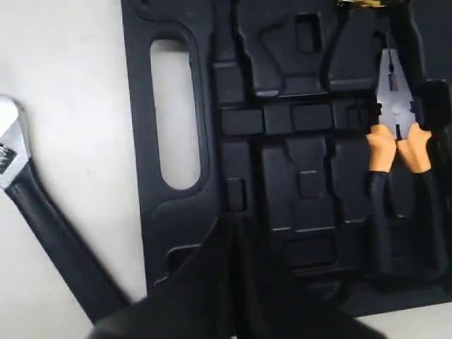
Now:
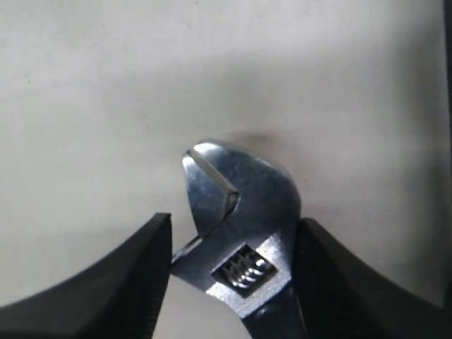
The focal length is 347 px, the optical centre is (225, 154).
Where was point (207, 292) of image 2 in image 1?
out of view
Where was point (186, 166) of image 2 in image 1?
out of view
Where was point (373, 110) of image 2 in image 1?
[111, 99]
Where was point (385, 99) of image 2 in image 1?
[117, 94]
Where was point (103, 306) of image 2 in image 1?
on the gripper
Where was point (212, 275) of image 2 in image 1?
out of view
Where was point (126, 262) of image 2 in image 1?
on the gripper
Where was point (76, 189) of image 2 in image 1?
out of view
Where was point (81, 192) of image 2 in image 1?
out of view
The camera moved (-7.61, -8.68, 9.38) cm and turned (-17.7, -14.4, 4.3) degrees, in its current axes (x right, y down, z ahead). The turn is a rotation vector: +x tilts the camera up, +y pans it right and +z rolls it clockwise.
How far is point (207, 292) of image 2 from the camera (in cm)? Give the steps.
Match in image 1: out of view, so can't triangulate
Depth by eye ≈ 11.6 cm
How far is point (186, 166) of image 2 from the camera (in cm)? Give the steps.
Match in image 1: out of view, so can't triangulate
Depth by eye ≈ 11.3 cm
